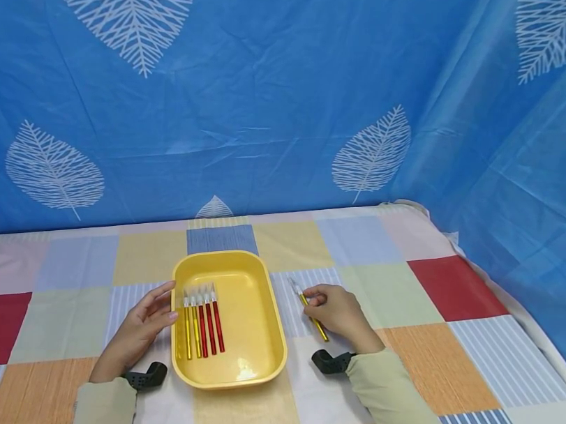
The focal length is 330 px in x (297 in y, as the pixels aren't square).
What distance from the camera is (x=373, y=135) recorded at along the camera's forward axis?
668mm

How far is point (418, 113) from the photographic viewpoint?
0.670 m

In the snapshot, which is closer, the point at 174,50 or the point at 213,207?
the point at 174,50

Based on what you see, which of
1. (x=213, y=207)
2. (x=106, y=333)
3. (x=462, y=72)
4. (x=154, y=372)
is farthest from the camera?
(x=213, y=207)

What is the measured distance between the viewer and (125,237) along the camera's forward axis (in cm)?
65.1

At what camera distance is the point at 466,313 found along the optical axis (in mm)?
633

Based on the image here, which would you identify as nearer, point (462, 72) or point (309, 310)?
point (309, 310)

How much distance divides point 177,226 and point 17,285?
32.8cm

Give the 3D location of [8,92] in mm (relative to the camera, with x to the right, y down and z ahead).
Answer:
(-395, -195, 416)

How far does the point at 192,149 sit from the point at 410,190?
529 mm

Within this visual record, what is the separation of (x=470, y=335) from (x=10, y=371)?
29.05 inches

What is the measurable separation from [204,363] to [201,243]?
268mm

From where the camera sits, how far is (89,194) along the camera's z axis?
59.8cm

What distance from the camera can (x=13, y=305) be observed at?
500mm

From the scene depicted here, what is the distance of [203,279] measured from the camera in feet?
1.900

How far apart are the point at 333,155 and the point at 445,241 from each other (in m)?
0.306

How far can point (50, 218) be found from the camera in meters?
0.625

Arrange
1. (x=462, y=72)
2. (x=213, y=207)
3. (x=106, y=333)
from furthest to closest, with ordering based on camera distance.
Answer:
1. (x=213, y=207)
2. (x=462, y=72)
3. (x=106, y=333)

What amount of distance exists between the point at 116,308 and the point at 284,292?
303 millimetres

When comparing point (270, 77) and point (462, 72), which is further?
point (462, 72)

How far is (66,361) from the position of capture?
0.452 meters

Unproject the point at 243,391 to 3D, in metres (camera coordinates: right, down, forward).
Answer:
(-0.057, 0.292, 0.468)

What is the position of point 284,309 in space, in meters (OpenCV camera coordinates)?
(0.001, 0.192, 0.585)
